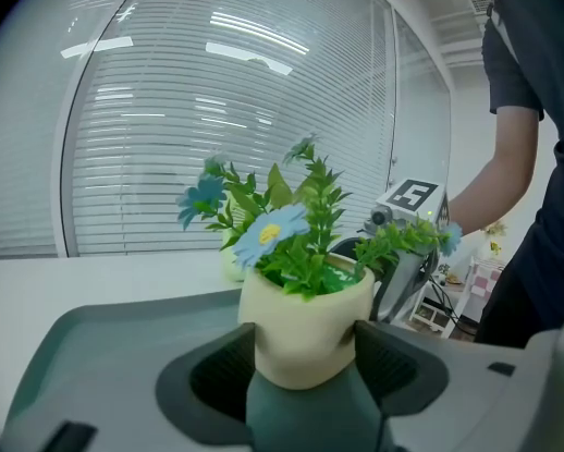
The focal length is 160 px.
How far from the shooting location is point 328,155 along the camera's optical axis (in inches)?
16.94

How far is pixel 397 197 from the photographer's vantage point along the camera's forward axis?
0.182 metres

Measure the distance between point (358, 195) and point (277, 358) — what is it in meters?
0.526

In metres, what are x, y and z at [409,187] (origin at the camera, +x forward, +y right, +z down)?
(0.176, 0.165, -0.055)

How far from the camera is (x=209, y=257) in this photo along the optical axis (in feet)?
1.103

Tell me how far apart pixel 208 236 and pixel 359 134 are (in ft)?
1.732

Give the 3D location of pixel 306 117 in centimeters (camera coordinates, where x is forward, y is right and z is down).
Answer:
(38.7, 5.6, -28.5)

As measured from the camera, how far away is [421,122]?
583 mm

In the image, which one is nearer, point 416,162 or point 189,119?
point 189,119

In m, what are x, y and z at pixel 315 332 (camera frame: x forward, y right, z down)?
(0.075, 0.017, 0.057)

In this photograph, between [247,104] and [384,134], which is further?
[384,134]

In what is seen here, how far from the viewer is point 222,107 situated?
319 mm

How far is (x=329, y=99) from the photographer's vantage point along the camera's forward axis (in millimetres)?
397

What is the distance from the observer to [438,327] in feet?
2.241

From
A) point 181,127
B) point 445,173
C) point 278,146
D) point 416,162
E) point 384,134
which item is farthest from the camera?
point 445,173

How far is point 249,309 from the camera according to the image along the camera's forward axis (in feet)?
0.304

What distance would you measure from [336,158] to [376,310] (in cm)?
43.9

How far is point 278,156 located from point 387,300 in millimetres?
373

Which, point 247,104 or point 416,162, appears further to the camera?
point 416,162

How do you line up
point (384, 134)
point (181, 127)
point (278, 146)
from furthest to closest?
point (384, 134)
point (278, 146)
point (181, 127)

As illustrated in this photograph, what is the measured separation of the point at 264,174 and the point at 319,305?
35.4cm

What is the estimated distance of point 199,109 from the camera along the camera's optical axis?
0.995 ft

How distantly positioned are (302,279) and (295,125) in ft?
1.347
